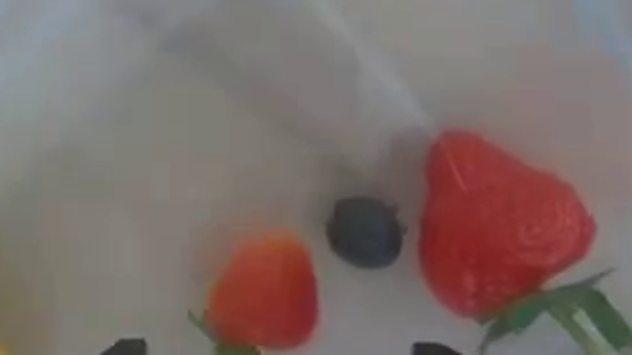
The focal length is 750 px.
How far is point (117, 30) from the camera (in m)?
0.134
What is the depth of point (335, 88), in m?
0.144
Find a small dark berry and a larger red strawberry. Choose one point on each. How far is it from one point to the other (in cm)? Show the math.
Small dark berry: pixel (362, 232), depth: about 15.2 cm
Larger red strawberry: pixel (498, 225), depth: about 13.1 cm
Difference in the image plane: about 2.0 cm
Depth difference = 15.2 - 13.1 = 2.1 cm
Distance = sqrt(difference in the image plane^2 + depth difference^2) = sqrt(2.0^2 + 2.1^2) = 2.9 cm
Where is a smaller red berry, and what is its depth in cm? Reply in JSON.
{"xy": [262, 292], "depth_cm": 15.1}
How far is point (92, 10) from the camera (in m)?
0.132
